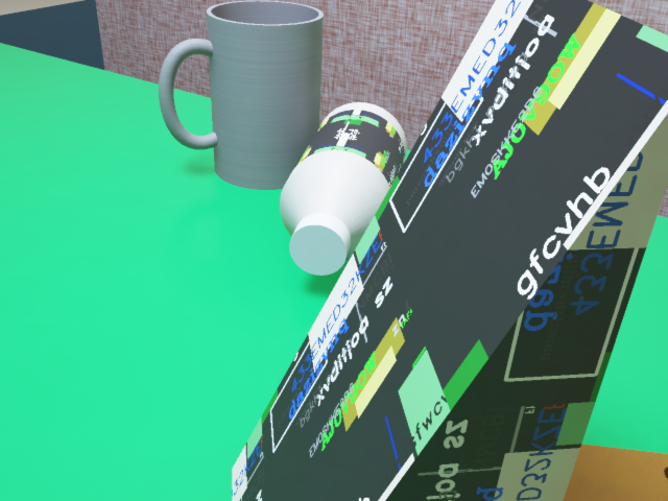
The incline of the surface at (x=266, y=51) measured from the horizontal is 90 degrees.
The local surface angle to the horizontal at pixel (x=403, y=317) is 66 degrees.
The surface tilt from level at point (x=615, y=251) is 90 degrees.
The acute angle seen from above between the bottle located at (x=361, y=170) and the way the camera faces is 9 degrees.
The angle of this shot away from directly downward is 59 degrees.
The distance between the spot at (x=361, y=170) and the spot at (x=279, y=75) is 11 cm.
